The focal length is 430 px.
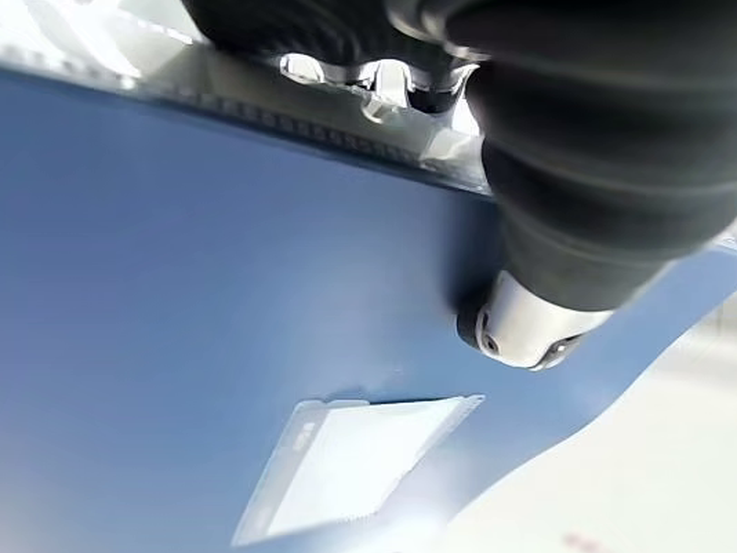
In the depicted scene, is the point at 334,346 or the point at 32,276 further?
the point at 334,346

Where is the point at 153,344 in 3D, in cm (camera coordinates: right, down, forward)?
(-4.3, 1.4, 8.9)

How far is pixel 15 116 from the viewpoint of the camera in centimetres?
5.9

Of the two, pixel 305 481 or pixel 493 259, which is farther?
pixel 305 481

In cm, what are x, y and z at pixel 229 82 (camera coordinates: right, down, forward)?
(-2.4, -3.3, 7.7)

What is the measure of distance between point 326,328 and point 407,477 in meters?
0.10

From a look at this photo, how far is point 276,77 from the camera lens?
8.6 centimetres

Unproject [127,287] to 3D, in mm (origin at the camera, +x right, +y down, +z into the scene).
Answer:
(-43, 2, 80)

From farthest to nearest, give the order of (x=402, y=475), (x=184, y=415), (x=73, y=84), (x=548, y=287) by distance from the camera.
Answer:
(x=402, y=475)
(x=184, y=415)
(x=548, y=287)
(x=73, y=84)

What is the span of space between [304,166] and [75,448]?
83 millimetres

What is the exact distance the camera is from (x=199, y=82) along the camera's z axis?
73mm

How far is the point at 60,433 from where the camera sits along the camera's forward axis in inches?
3.77

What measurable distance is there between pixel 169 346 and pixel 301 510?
9.6 centimetres

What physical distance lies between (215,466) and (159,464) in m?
0.01

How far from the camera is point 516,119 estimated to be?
0.207 feet

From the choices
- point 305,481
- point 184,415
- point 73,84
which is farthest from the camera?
point 305,481

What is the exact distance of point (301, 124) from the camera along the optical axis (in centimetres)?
7.8

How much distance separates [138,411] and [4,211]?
0.05 m

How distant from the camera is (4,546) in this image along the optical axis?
113mm

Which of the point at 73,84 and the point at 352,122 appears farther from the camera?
the point at 352,122

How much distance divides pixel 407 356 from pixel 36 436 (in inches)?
3.37

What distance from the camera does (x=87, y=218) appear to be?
2.77 inches

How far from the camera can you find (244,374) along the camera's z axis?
0.10 meters
